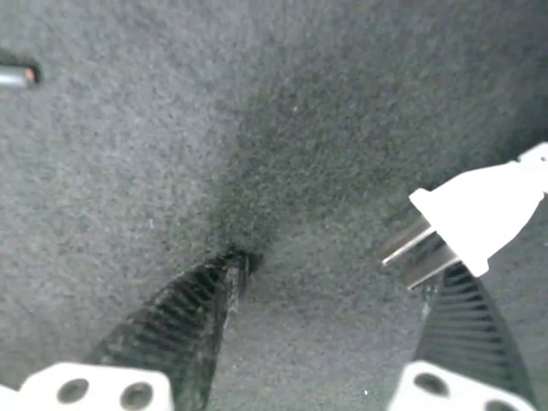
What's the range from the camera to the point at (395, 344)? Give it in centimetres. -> Estimated at 13.6 cm.
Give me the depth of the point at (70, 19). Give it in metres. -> About 0.079 m from the camera.
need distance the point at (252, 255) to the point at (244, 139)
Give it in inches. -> roughly 1.5 in
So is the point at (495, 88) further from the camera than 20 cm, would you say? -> No
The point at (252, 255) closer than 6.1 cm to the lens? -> No
